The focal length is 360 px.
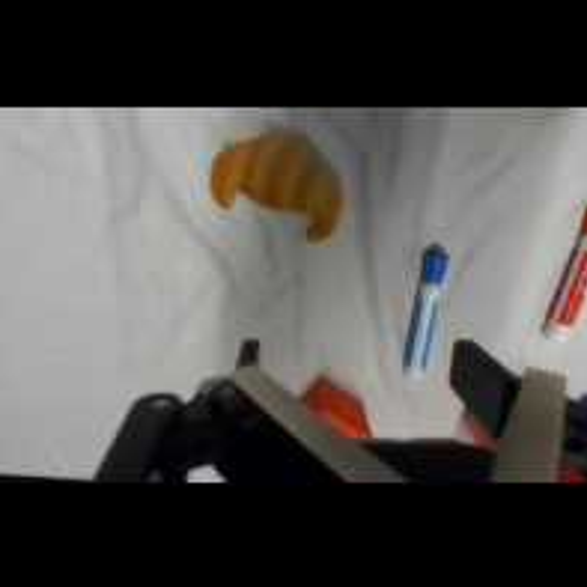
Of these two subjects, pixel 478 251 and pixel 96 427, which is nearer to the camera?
pixel 478 251

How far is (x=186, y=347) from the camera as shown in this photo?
1.154 ft

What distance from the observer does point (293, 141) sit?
27.8cm

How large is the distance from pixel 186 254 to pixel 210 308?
2.15 inches

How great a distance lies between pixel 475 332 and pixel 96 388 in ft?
1.255

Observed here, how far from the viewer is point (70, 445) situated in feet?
1.286

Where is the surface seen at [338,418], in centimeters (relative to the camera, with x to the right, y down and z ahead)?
(4.0, 11.4, 32.5)

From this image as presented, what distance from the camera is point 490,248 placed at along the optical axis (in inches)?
12.58

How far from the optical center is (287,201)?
28.2cm

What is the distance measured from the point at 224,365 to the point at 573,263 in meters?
0.330

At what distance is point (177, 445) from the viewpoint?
3.80 inches

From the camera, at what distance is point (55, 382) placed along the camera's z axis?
0.365m

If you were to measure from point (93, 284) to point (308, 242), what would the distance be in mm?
201

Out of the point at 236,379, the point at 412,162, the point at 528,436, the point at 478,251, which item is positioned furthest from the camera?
the point at 478,251

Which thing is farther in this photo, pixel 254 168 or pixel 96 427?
pixel 96 427

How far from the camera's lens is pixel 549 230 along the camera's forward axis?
314 millimetres

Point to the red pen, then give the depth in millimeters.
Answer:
(579,269), 319 millimeters

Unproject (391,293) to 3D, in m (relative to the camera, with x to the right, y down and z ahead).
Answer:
(0.090, 0.000, 0.333)

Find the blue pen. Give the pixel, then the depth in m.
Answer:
[424,308], 0.330 m
